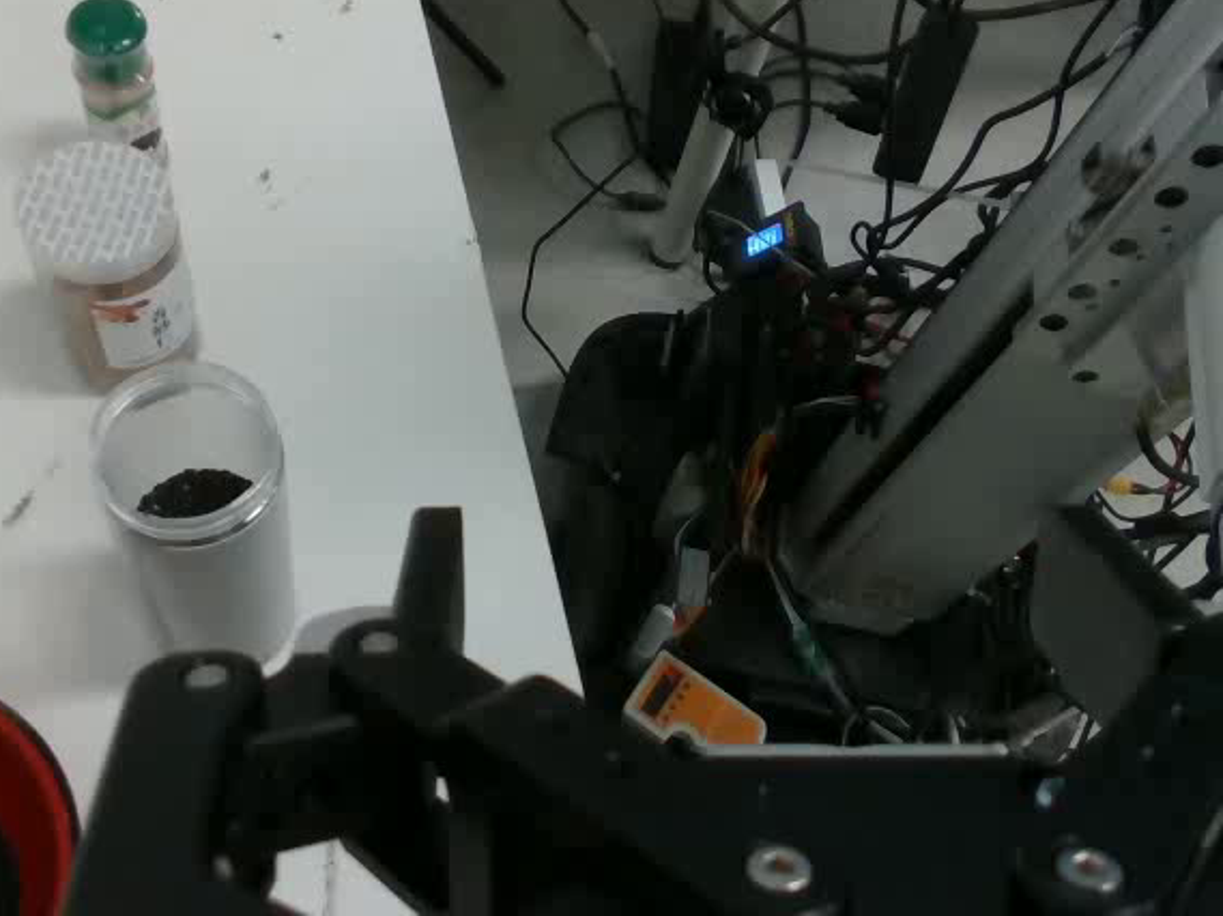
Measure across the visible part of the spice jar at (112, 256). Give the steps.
Real size ≈ 5.9 cm
Endpoints: (45, 281), (179, 233)
Size in pixels = √((179 - 45)² + (281 - 233)²) = 142 px
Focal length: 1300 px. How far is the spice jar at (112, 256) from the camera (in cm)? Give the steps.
Distance = focal length · real size / size in pixels = 1300 · 5.9 / 142 = 54.0 cm
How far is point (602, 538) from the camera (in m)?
1.07
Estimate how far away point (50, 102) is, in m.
0.72
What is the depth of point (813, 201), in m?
1.49
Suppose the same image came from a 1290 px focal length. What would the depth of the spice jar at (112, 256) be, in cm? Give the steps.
Distance = focal length · real size / size in pixels = 1290 · 5.9 / 142 = 53.6 cm
